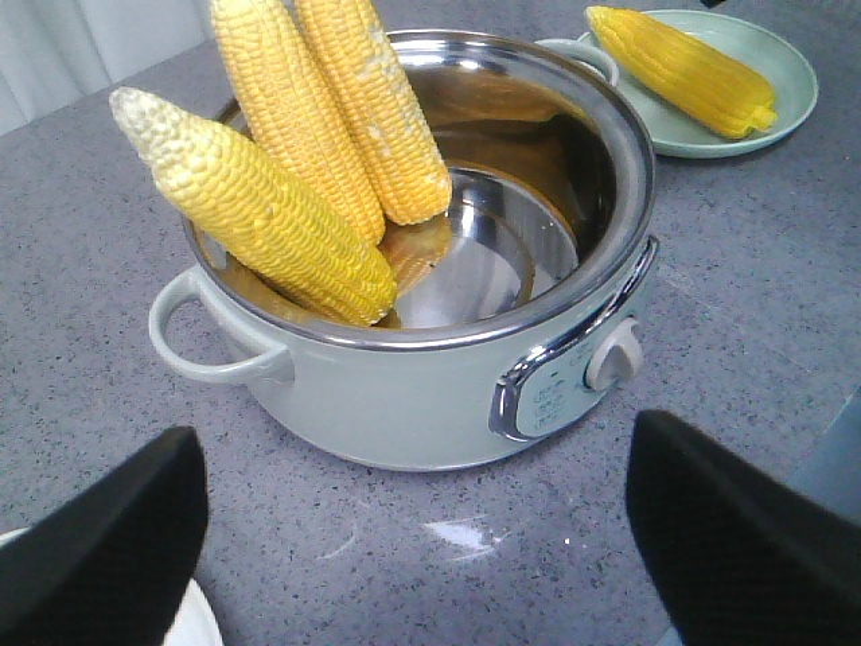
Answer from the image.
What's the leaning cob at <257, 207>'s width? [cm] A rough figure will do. about 4 cm
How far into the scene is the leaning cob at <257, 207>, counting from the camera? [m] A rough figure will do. about 0.28 m
